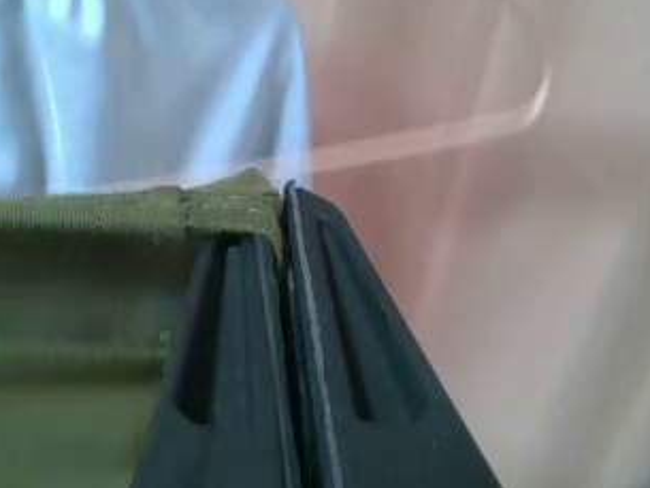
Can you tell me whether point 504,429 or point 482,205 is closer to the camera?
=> point 482,205
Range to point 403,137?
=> approximately 53.7 cm
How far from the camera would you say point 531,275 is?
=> approximately 56.0 cm
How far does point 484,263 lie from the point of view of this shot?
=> approximately 56.5 cm
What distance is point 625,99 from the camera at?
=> approximately 47.8 cm
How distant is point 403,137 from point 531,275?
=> approximately 14.6 cm
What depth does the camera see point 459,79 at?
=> approximately 50.4 cm
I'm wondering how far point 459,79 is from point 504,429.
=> approximately 31.3 cm
